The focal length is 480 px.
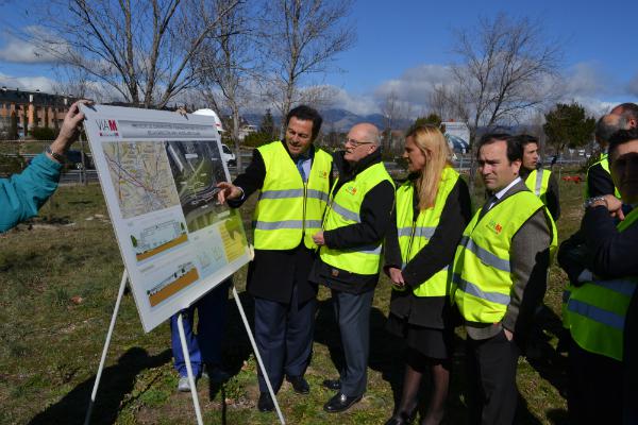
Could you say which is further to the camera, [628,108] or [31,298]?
[31,298]

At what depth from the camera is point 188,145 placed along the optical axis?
10.8 ft

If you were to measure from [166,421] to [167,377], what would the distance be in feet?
2.06

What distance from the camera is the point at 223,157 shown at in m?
3.78

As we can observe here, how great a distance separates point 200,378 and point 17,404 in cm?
143

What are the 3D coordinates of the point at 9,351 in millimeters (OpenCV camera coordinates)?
(-3078, 1378, 4742)

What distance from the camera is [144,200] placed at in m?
2.71

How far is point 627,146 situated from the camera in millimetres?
2217

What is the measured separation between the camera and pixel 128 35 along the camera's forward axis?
7672mm

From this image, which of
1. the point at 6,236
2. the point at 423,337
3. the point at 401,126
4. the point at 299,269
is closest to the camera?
the point at 423,337

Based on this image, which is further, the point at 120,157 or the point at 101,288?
the point at 101,288

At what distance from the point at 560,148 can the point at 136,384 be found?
93.9ft

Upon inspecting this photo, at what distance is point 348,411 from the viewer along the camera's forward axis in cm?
384

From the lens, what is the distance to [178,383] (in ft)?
13.7

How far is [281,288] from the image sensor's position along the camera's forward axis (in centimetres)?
377

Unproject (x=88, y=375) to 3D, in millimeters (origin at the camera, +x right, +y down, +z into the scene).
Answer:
(-2094, 1485, 4344)

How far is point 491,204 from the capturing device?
2791 mm

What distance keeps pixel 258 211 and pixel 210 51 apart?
7069 millimetres

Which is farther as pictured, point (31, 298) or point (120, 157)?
point (31, 298)

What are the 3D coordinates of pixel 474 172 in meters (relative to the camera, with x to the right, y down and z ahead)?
(6.07, -1.55, 18.59)

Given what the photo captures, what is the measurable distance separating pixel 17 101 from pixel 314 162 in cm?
7268

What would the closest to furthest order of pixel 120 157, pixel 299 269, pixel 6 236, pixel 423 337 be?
pixel 120 157 < pixel 423 337 < pixel 299 269 < pixel 6 236

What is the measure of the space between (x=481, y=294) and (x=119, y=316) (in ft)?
15.0
